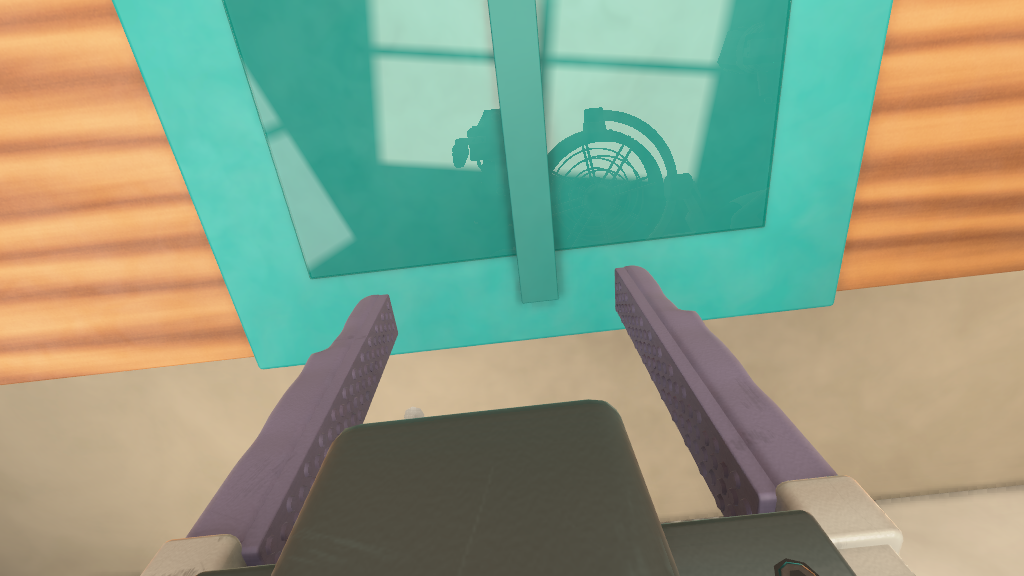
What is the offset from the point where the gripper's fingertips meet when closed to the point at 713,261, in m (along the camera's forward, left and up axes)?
(0.203, -0.166, 0.026)

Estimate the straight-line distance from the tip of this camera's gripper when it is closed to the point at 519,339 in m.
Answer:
0.231

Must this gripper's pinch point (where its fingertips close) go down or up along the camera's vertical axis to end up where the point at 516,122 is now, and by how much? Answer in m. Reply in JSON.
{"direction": "up", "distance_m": 0.119}

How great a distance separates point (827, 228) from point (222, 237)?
0.470 metres

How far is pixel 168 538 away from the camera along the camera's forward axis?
1.557 metres

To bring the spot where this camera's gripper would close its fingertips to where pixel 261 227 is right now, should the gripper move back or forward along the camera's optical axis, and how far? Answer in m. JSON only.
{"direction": "forward", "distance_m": 0.180}

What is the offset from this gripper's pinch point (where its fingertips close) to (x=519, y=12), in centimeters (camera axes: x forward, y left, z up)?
(12.2, -0.8, 17.9)

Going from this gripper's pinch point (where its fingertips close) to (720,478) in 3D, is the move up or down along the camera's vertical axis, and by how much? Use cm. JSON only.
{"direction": "down", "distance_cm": 3.2}

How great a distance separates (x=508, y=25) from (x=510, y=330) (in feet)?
0.742

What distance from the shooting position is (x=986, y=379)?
138.7 cm

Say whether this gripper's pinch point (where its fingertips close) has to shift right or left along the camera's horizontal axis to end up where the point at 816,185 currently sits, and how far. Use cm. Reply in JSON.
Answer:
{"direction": "right", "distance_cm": 23.4}

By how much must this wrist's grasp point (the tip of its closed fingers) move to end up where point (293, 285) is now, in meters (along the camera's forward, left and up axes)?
(0.200, 0.172, 0.007)

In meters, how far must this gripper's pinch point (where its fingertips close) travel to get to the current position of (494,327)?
0.223

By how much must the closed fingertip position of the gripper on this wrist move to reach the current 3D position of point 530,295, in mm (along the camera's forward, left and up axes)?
(202, -18, -1)

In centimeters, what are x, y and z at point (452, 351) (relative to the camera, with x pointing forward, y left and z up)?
(129.1, 16.7, -17.8)

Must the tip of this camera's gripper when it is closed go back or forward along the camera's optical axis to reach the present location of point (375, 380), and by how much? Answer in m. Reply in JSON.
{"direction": "back", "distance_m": 0.029}

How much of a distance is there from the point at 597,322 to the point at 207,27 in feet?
1.134

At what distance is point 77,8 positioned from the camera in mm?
295

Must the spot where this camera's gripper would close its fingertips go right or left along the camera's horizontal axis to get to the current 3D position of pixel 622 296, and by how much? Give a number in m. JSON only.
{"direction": "right", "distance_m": 0.040}

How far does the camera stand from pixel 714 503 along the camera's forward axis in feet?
5.142
